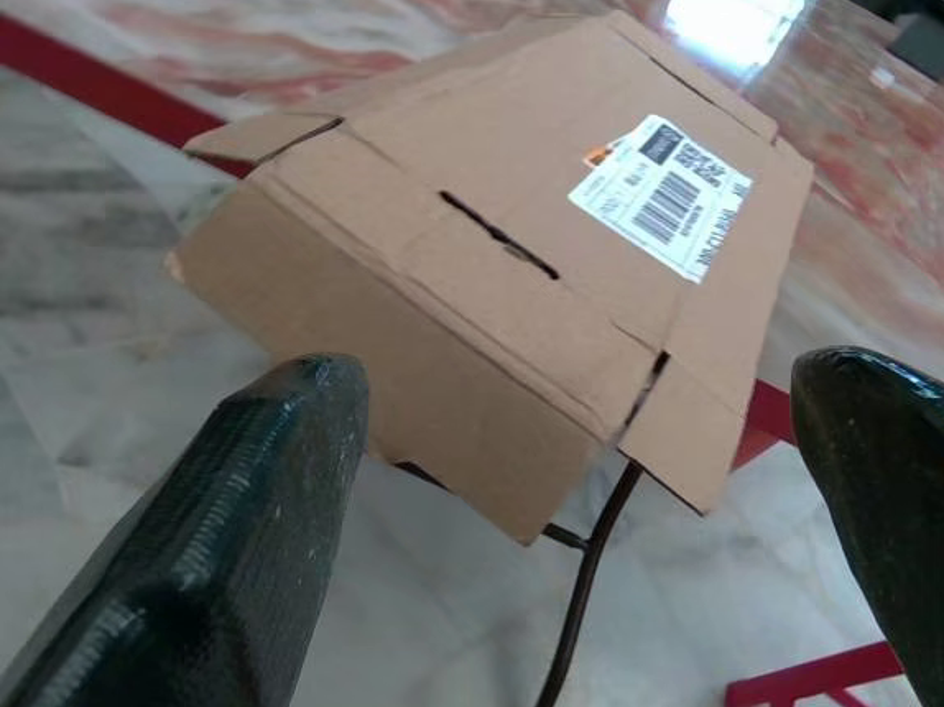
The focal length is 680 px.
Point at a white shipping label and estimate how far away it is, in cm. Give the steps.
Location: (663, 193)
Edges: (610, 155), (726, 234)
Span in the image = √((726 - 610)² + (234 - 155)²) = 140 px
Physical span ≈ 5.0 cm
Distance from the camera = focal length × physical span / span in the image = 680 × 5.0 / 140 = 24.3 cm
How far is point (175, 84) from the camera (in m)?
0.20
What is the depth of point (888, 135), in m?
0.46
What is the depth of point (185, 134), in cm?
20.4
